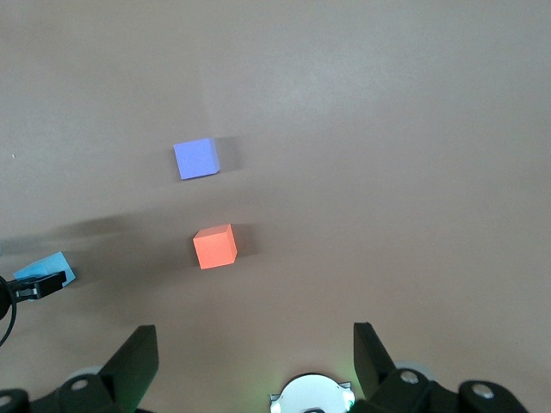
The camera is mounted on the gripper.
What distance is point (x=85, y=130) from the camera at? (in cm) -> 60
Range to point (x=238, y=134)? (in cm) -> 61
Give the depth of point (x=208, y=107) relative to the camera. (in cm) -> 60
